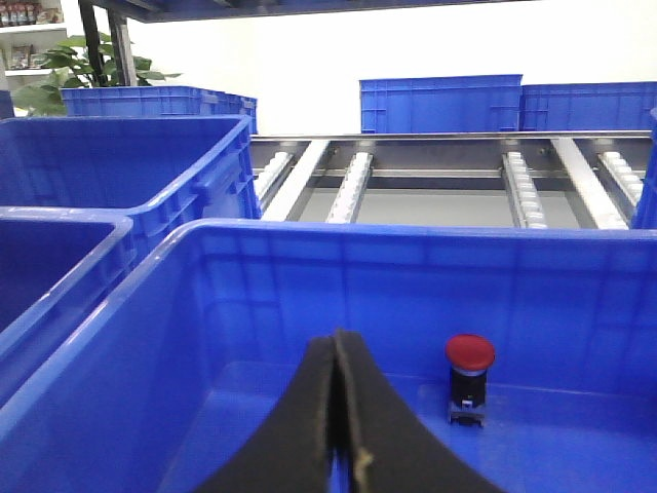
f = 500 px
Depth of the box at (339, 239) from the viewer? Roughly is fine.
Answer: around 418 millimetres
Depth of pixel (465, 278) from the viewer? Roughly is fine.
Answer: around 413 millimetres
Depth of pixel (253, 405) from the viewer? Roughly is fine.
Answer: around 465 millimetres
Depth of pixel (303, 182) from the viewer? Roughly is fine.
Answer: around 899 millimetres
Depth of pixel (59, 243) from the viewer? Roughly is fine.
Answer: around 484 millimetres
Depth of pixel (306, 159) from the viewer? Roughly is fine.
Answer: around 1004 millimetres
